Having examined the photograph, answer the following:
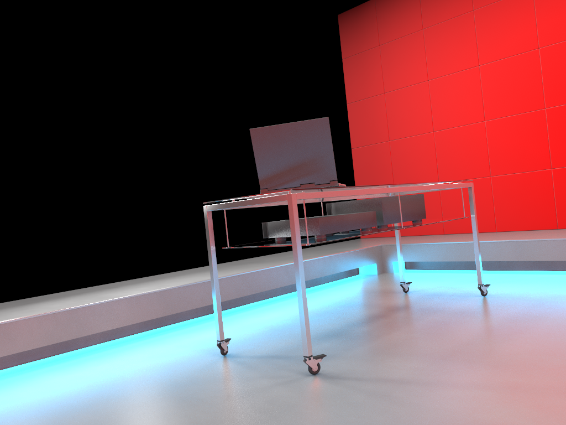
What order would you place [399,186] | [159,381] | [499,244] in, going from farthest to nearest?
1. [499,244]
2. [399,186]
3. [159,381]

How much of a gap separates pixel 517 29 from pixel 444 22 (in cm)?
69

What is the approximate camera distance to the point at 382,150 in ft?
17.0

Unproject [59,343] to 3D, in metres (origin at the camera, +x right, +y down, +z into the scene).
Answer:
(-1.16, 0.68, 2.55)

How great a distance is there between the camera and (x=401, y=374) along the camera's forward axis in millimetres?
1719

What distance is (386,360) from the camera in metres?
1.89

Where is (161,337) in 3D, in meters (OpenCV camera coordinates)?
(-0.67, 0.68, 2.68)

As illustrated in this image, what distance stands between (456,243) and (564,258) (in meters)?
0.76

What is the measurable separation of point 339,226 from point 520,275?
1936mm

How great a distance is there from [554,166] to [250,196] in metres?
3.15

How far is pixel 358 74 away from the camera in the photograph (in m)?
5.32

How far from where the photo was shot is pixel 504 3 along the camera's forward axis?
421 cm

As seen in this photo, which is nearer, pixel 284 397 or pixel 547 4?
pixel 284 397

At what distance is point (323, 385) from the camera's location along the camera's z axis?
169cm

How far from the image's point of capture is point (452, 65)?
180 inches

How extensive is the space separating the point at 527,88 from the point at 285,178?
3024 millimetres

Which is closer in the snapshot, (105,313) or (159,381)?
(159,381)

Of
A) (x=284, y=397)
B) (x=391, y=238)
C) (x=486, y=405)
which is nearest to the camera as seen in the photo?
(x=486, y=405)

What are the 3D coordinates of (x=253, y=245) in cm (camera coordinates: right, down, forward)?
(-13, 14, 214)

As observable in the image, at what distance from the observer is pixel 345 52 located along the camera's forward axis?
213 inches

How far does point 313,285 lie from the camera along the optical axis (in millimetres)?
3952

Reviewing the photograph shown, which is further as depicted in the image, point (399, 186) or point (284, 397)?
point (399, 186)

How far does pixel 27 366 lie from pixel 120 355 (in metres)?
0.44
